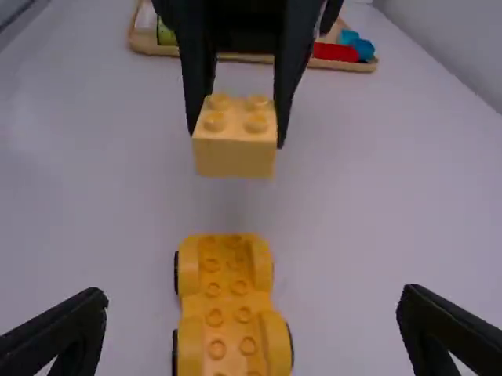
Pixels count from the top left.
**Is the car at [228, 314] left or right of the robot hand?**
left

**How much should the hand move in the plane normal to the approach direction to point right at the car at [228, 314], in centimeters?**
1.4 left; 6.0 down

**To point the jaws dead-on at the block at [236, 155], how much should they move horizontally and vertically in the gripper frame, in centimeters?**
0.7 left; 3.4 up

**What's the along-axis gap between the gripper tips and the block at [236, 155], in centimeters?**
4.1

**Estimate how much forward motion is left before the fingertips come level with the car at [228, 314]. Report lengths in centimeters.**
5.1

